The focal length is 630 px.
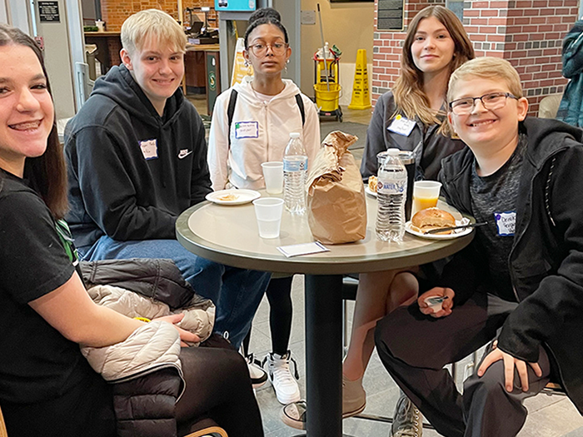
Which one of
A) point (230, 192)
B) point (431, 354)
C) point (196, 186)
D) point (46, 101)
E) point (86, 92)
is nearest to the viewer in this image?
point (46, 101)

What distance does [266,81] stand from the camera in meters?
2.76

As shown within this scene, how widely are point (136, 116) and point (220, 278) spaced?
0.66 m

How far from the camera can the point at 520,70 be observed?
5623mm

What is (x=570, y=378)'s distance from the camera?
1607 mm

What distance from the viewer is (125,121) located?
2.21 metres

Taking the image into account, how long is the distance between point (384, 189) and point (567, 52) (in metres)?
3.33

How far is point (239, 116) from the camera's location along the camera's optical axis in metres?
2.79

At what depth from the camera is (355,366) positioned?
2096 millimetres

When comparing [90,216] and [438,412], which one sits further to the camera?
[90,216]

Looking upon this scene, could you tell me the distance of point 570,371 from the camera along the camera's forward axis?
5.28 feet

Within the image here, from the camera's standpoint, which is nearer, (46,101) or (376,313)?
(46,101)

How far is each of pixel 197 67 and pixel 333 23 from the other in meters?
2.65

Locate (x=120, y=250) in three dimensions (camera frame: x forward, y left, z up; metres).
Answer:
(2.16, 0.59, -0.11)

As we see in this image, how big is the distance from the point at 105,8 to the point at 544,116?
10853mm

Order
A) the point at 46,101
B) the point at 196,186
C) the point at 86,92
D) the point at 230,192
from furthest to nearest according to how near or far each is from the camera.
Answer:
1. the point at 86,92
2. the point at 196,186
3. the point at 230,192
4. the point at 46,101

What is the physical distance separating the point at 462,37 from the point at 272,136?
882 mm

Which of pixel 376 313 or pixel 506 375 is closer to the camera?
pixel 506 375

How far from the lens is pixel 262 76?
274 centimetres

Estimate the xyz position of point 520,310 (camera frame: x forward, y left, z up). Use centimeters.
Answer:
(163, -59, -24)

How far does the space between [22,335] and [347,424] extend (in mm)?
1431

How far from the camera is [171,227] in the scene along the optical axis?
88.4 inches

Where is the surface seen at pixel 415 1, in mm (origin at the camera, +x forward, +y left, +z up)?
(6230, -1225, 2153)
